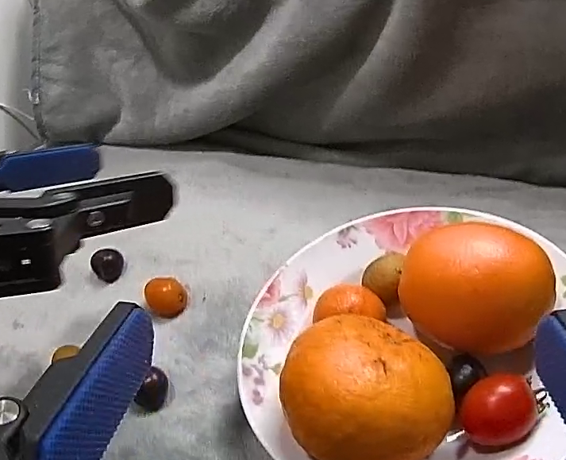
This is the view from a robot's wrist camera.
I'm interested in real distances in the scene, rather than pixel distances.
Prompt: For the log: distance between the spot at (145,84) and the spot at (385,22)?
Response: 243 mm

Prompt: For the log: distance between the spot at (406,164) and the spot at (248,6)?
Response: 172 mm

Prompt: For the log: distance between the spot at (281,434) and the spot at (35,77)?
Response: 435 mm

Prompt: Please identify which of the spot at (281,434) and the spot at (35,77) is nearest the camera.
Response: the spot at (281,434)

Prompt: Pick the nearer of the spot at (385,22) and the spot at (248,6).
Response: the spot at (385,22)

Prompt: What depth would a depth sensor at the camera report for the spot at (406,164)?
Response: 367 mm

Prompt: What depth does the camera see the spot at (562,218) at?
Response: 287 mm

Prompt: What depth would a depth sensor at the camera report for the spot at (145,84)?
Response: 435 mm

